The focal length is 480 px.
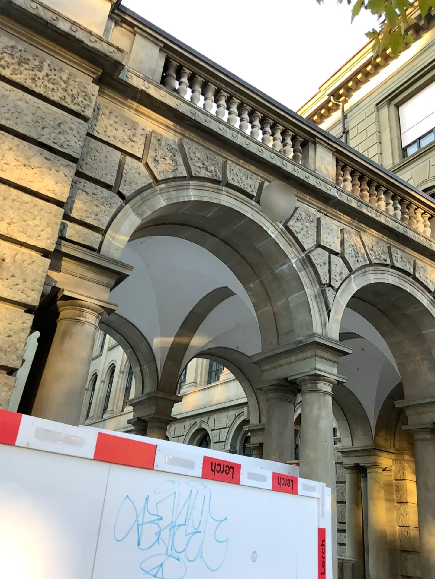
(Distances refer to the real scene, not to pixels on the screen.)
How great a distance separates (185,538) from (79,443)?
1.16 metres

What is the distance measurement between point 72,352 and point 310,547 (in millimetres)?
2907

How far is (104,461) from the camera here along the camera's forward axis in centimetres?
274

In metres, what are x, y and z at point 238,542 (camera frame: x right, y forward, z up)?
(0.16, 3.64, -1.96)

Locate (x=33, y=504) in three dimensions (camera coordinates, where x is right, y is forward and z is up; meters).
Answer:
(-0.89, 2.34, -1.08)

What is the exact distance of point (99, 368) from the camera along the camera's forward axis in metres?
4.29

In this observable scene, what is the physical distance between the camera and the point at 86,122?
15.6 feet

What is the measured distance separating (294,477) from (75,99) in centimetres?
419

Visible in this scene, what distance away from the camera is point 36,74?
4.54 metres

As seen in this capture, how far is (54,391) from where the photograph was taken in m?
3.99

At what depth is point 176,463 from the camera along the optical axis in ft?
10.5

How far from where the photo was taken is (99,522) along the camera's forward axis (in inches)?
104

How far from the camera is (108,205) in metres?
4.80

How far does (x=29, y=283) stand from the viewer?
390 centimetres

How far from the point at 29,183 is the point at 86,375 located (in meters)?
1.73

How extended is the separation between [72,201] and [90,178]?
38 centimetres

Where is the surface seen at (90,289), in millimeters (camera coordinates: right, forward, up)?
(-1137, 4352, -54)
